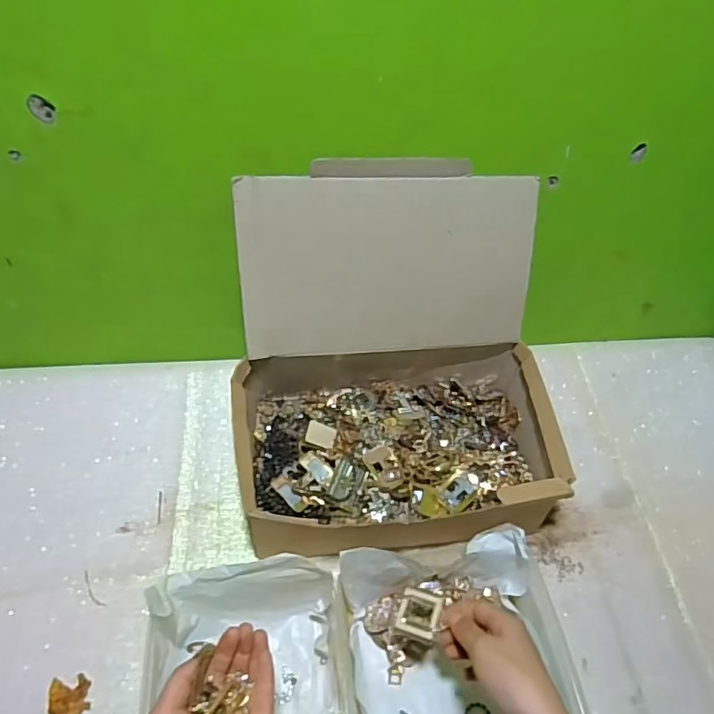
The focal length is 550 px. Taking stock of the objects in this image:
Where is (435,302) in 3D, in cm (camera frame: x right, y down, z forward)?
(9.0, -6.1, 62.0)

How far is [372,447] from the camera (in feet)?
2.003

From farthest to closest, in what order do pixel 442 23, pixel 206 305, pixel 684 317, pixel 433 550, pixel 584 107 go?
pixel 684 317, pixel 206 305, pixel 433 550, pixel 584 107, pixel 442 23

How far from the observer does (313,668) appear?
52.2 cm

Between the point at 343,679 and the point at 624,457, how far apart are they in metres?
0.420

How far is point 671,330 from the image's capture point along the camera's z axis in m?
0.771

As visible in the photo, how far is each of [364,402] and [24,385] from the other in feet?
1.368

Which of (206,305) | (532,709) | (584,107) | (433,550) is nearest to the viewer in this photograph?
(532,709)

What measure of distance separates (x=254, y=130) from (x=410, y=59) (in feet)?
0.489

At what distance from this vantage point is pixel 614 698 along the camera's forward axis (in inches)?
20.14

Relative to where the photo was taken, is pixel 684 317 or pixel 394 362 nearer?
pixel 394 362

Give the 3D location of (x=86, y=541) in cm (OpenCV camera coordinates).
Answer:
(-27.8, 19.1, 59.3)

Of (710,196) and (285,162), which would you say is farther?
(710,196)

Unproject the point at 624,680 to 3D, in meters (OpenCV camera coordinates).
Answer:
(0.259, 0.312, 0.521)

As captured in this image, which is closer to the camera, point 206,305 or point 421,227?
point 421,227

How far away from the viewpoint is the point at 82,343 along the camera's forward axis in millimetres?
723

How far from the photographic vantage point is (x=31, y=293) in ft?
2.106

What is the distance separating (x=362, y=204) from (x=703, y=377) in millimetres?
550

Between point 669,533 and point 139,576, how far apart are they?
0.577 m

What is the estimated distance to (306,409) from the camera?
67.3 cm

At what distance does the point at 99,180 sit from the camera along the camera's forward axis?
21.27 inches

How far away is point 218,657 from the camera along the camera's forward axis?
1.338ft

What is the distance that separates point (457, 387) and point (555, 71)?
0.351 metres
